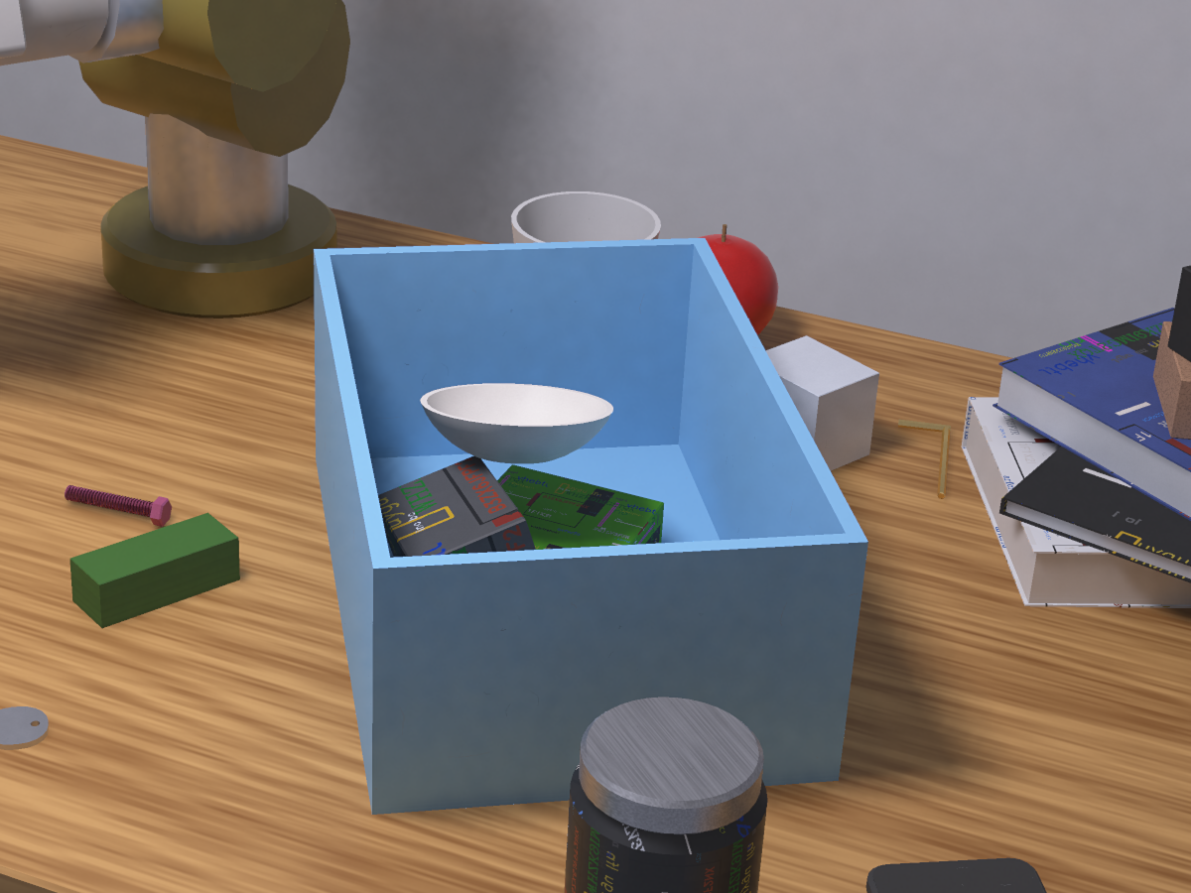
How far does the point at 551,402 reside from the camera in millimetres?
1130

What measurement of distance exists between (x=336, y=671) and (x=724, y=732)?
0.259 meters

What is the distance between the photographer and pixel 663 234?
171.4 cm

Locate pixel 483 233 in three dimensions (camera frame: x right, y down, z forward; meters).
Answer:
(-0.085, -0.162, 1.774)

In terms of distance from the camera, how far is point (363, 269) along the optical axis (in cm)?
116.6

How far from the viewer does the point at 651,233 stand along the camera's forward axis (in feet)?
4.190

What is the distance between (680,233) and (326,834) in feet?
2.743

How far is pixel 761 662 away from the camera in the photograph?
96.3 centimetres

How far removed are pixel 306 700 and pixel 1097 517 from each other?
1.279ft

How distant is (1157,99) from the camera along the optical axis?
1527mm

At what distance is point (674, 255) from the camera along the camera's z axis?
3.916 ft

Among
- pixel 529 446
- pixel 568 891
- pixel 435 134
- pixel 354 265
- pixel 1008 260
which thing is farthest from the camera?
pixel 435 134

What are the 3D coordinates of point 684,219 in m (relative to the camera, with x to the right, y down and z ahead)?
(0.065, -0.165, 1.702)

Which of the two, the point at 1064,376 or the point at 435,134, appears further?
the point at 435,134

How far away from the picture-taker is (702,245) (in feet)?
3.909

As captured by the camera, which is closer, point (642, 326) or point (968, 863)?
point (968, 863)

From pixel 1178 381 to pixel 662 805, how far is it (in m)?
0.444
